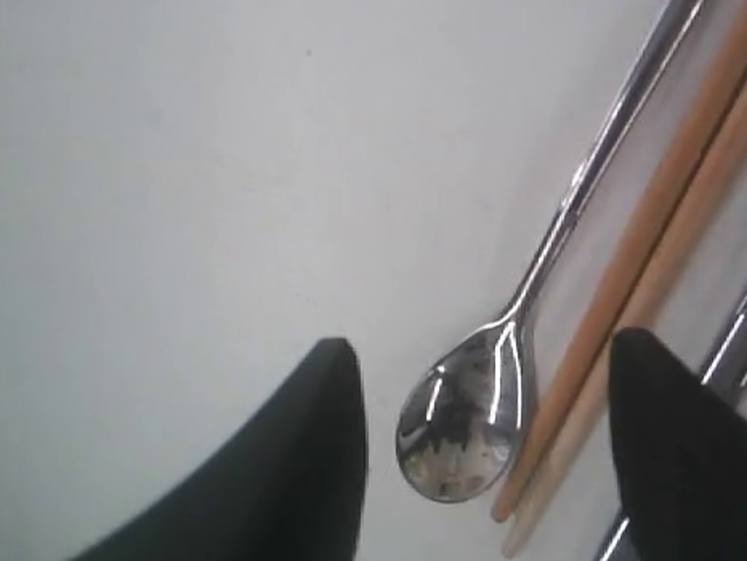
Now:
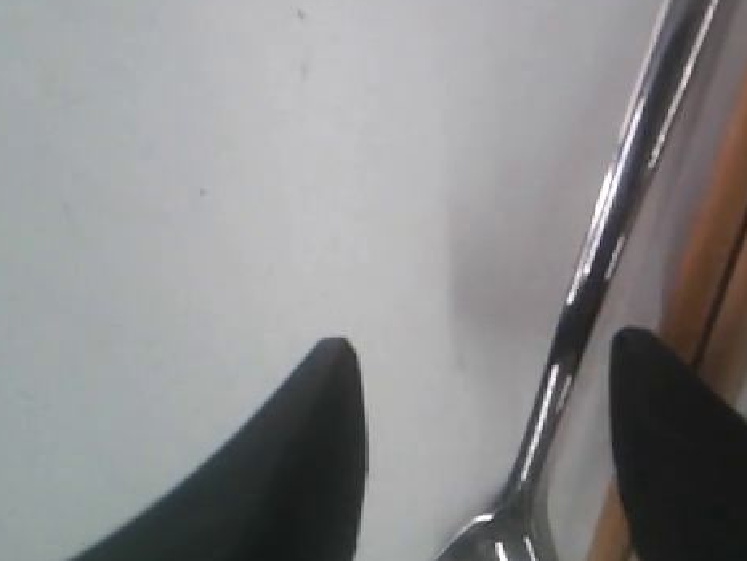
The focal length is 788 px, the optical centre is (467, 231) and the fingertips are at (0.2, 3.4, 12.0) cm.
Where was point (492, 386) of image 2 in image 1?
[509, 228]
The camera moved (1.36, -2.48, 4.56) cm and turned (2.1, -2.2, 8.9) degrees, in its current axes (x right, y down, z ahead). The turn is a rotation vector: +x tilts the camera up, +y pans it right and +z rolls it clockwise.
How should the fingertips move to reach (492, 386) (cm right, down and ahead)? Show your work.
Same point in image 1: (509, 228)
Lens distortion: small
Without the rotation = (509, 228) rotated by (-2.1, 2.2, -8.9) degrees = (541, 248)
Disparity in y = 248 − 386 = -138 px
Pixels from centre = 248 − 231 = 17 px
Depth = (focal length × move down − pixels from centre × move ahead) / disparity = (788 × (-2.48) − 17 × 4.56) / (-138) = (-1954.24 − 77.52) / (-138) = -2031.76 / (-138) = 14.7 cm
Right of the camera = (x − centre x) × depth / focal length = (492 − 467) × 14.7 / 788 = 0.5 cm
Down from the camera = (y − centre y) × depth / focal length = (386 − 231) × 14.7 / 788 = 2.9 cm
From the fingertips = (right, down, depth) − fingertips = (0.5, 2.9, 14.7) − (0.2, 3.4, 12.0) = (0.3, -0.5, 2.7) cm
Between the fingers? no
